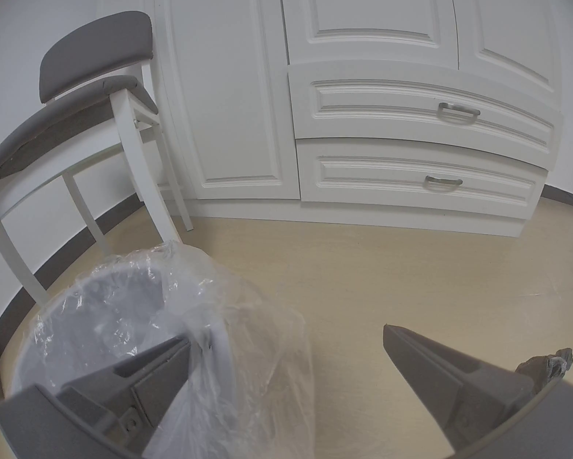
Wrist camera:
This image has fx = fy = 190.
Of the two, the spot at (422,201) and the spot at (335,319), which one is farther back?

the spot at (422,201)

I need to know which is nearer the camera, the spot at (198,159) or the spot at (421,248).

the spot at (421,248)

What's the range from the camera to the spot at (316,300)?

37.1 centimetres

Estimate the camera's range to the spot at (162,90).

46.3 centimetres

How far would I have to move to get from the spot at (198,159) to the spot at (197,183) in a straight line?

9.2 centimetres

